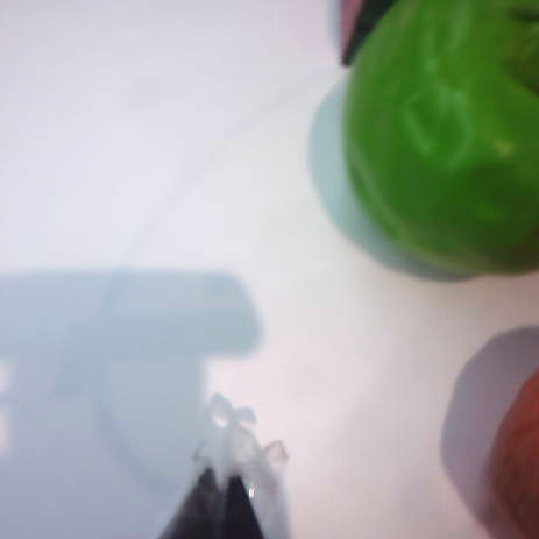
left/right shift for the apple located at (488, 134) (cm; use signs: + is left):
-5
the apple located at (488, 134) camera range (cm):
11
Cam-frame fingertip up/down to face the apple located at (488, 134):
up
